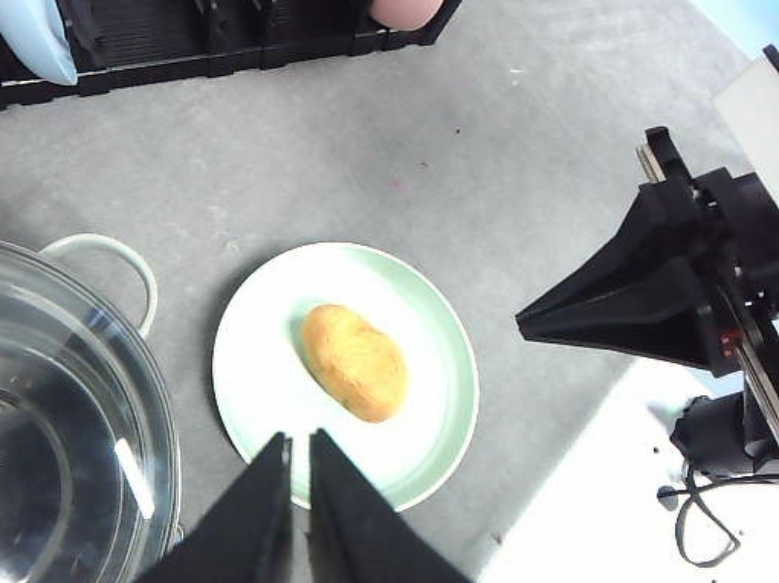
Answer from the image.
Length of the potato (longest side)?
3.5 inches
Before I do anything, I need to know how wide the potato is.
2.2 inches
What is the distance between the camera and the black dish rack?
23.3 inches
How far does the black dish rack seen at (184, 12) sit from the potato seen at (353, 359)?
13.2 inches
